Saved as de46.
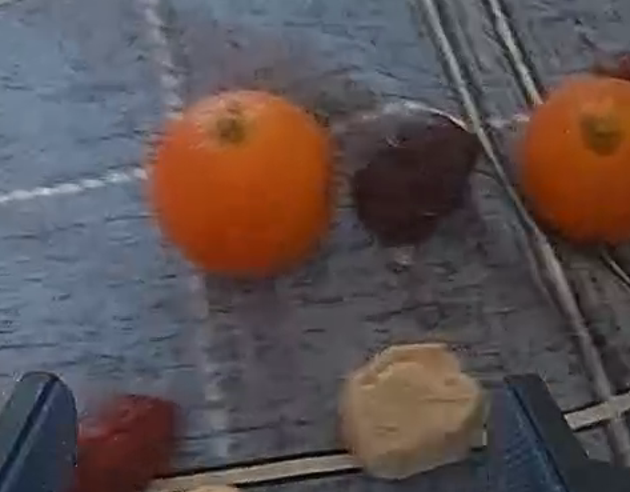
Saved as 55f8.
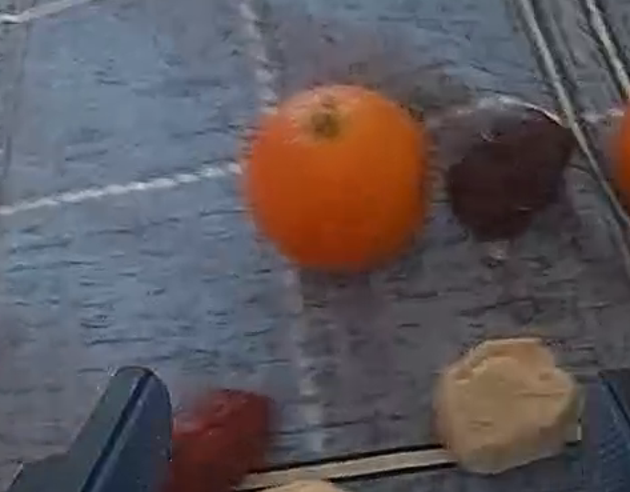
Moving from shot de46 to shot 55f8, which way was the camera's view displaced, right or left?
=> left
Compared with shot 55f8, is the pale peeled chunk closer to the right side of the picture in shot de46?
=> no
